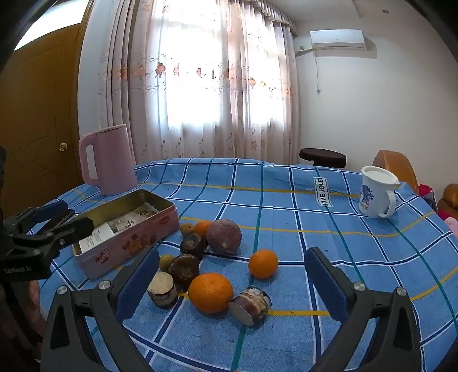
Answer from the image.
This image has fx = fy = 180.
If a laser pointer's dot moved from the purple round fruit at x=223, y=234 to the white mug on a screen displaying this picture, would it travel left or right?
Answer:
Right.
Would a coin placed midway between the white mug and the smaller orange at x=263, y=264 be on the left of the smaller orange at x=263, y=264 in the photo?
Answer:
No.
